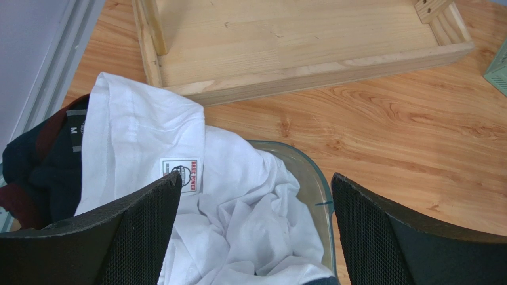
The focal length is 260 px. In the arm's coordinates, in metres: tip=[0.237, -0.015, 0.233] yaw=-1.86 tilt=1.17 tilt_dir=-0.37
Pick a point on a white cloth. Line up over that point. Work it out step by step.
White cloth: at (245, 240)
Going straight down, the gripper lands at: (233, 198)
Offset right in the picture ≈ 0.008 m
Offset up in the picture ≈ -0.041 m
Picture right, in the arm's axes = (cos(yaw), sin(yaw)) = (cos(-1.86), sin(-1.86)) = (-0.285, -0.958)
Picture up, in the arm's axes = (-sin(yaw), cos(yaw)) = (0.958, -0.285)
Move = offset right · picture right + offset up · picture up = 0.008 · (-0.285, -0.958) + (-0.041) · (0.958, -0.285) = (-0.042, 0.004) m
Goal = tip + move = (0.237, -0.015) + (-0.042, 0.004) = (0.195, -0.011) m
Distance to move = √((-0.042)² + 0.004²) = 0.042 m
Lined up before the move (within 0.02 m)? 0.042 ≥ 0.02, so no
